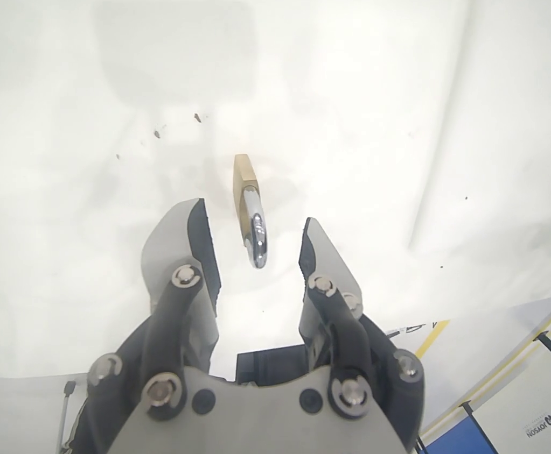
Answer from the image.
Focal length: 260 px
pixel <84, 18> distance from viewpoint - 9.9 cm.
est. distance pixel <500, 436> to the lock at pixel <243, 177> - 463.8 cm.
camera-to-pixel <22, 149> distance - 12.1 cm.
